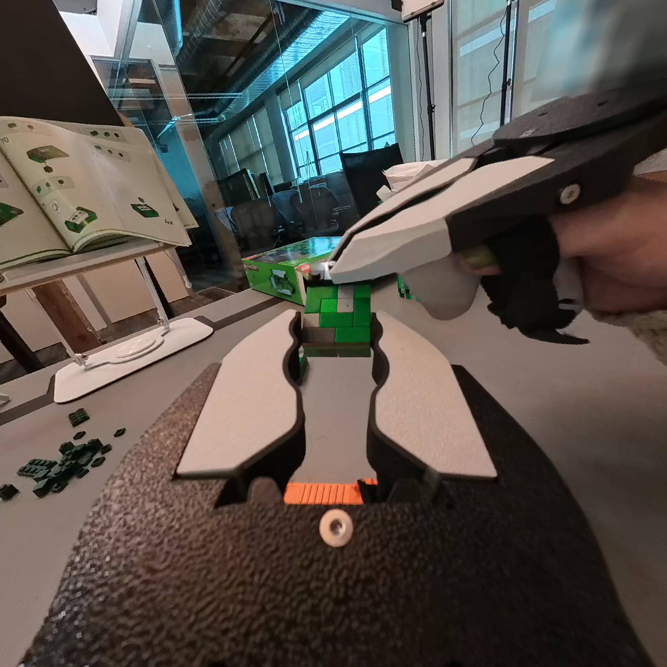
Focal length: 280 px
1. delta depth point column 466, row 115 vs point column 264, row 404?
[1] 3.50 m
[2] 6.20 m
[1] 3.50 m
2. delta depth point column 236, row 58 vs point column 108, row 272?
[1] 1.29 m
[2] 2.07 m
[3] 3.32 m
[1] 1.29 m
3. delta depth point column 221, row 33 vs point column 359, row 538?
[1] 7.45 m
[2] 3.64 m
[3] 5.21 m
[4] 2.55 m
[2] 3.64 m
4. Point column 446, row 536 is how far from the camera?
[1] 0.02 m
[2] 0.01 m
[3] 0.03 m
[4] 0.05 m
[4] 0.05 m
5. How much is the distance from point column 446, row 536 to point column 264, row 404?
[1] 0.04 m
[2] 0.02 m
[3] 0.05 m
[4] 0.03 m
[3] 0.05 m
